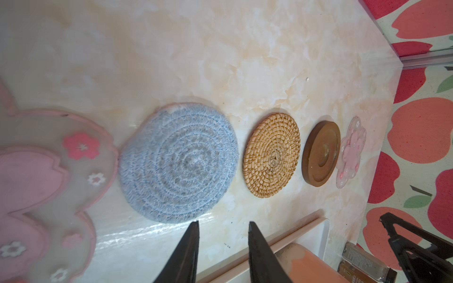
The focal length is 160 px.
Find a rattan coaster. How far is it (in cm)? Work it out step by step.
Position in the image: (272, 150)
Edge pixels: (261, 197), (282, 113)
Span in the image = √((282 − 261)² + (197 − 113)²) = 87 px
Real span ≈ 10.6 cm
Distance = focal length × real span ÷ span in the image = 160 × 10.6 ÷ 87 = 19.5 cm
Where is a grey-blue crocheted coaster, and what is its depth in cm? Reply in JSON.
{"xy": [178, 158], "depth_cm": 13.8}
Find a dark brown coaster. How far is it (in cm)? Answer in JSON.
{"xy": [321, 149], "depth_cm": 27.4}
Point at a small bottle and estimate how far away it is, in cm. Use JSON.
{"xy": [373, 267], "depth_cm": 42.2}
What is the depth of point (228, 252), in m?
0.202
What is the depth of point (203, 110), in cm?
14.5
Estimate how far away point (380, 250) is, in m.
0.552
